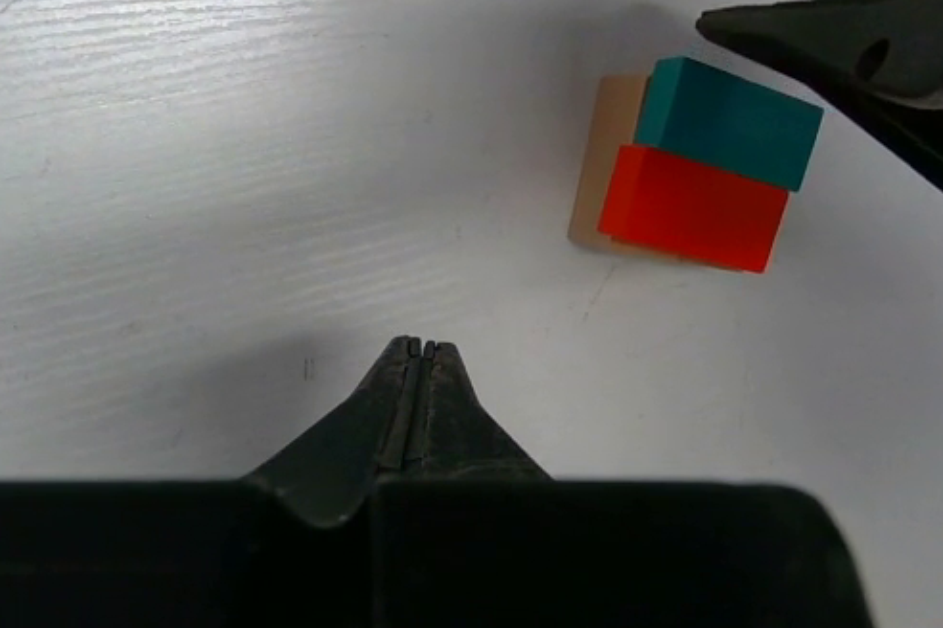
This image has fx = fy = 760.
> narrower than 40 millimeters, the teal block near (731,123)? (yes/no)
Yes.
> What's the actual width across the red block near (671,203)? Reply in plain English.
A grasp on the red block near (671,203) requires a jaw opening of about 25 millimeters.
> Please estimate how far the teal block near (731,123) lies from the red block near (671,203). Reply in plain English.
The red block near (671,203) lies at a distance from the teal block near (731,123) of about 27 millimeters.
